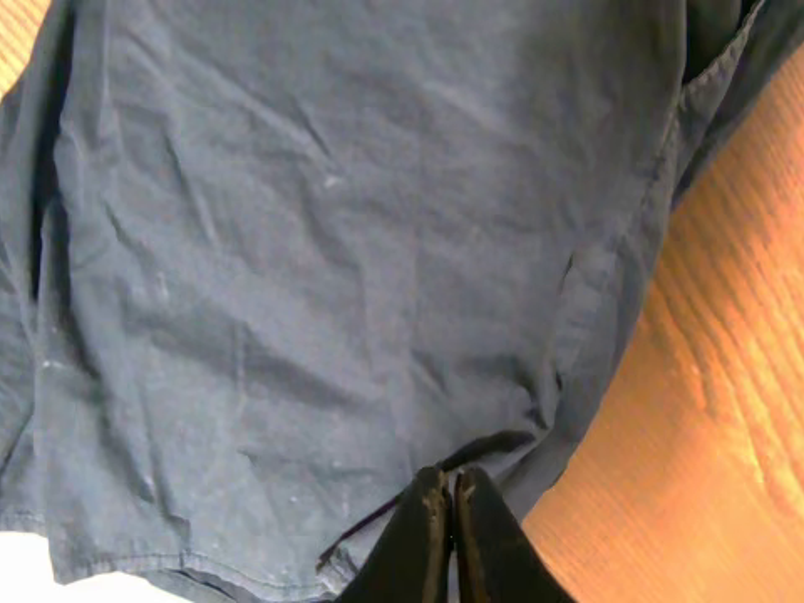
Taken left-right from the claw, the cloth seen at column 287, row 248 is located 3 in to the left.
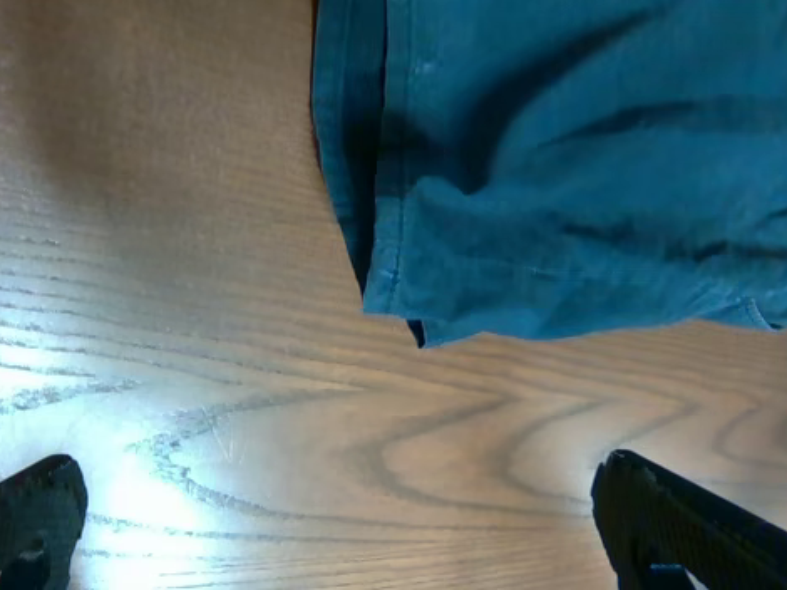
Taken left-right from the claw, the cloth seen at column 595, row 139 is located 6 in to the right.
